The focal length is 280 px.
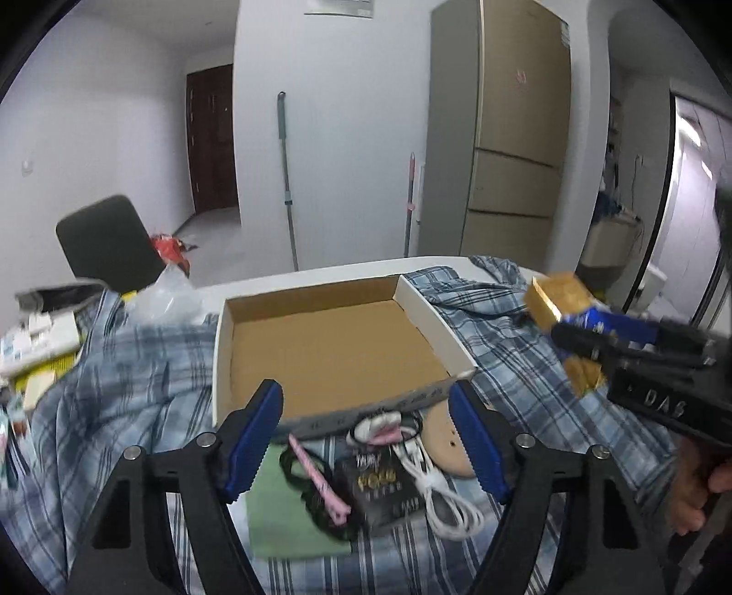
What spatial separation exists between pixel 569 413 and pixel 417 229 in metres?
1.41

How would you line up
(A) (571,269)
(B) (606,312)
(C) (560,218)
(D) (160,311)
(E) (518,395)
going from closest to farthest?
(B) (606,312) → (E) (518,395) → (D) (160,311) → (C) (560,218) → (A) (571,269)

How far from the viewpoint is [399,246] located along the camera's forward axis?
154.1 centimetres

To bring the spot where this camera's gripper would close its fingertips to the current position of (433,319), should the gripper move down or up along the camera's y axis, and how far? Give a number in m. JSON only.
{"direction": "up", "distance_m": 0.022}

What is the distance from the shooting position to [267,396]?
0.300 ft

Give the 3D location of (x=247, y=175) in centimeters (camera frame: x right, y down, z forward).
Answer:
(-55.7, -63.0, 113.9)

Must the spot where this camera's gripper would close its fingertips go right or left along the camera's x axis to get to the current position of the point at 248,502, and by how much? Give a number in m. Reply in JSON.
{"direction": "left", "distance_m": 0.076}

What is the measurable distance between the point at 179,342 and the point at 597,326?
0.39 metres

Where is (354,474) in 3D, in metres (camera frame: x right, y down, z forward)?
(-0.008, 0.118, 0.176)

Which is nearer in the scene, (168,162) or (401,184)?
(401,184)

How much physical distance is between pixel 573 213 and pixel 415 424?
1605mm

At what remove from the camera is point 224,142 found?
9.591ft

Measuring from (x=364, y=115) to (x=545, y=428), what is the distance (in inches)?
54.05

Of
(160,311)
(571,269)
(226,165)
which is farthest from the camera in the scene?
(226,165)

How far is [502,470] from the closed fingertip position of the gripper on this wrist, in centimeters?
8.0

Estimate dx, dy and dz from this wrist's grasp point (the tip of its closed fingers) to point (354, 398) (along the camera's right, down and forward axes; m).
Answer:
(-0.010, 0.051, 0.132)

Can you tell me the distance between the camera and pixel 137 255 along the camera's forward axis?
27.01 inches

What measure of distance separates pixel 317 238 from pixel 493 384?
1.27 meters

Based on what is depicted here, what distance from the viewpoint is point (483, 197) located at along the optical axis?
96.2 cm

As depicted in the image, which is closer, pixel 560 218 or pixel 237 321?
pixel 237 321

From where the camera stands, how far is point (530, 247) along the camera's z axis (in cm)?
113.8

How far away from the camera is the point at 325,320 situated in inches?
14.00

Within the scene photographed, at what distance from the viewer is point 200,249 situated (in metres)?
2.42

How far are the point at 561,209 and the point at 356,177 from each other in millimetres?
1114

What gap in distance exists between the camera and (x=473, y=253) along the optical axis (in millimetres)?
1106

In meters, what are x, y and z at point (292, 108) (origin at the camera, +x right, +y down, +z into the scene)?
(-0.333, -0.913, 1.013)

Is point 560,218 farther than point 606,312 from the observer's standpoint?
Yes
